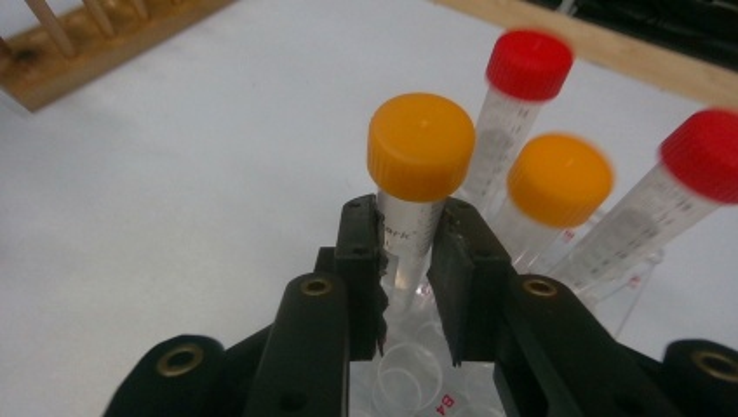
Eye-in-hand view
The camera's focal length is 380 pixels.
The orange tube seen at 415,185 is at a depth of 2.3 in.
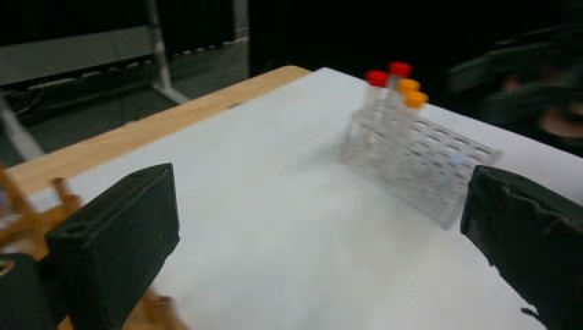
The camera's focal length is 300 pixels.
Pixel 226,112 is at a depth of 19.2 in.
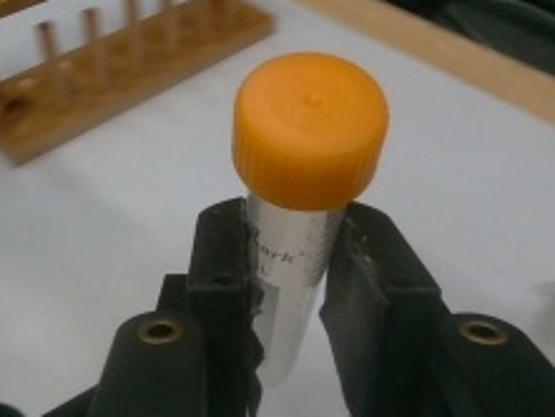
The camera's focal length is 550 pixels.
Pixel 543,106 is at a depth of 17.8 in.
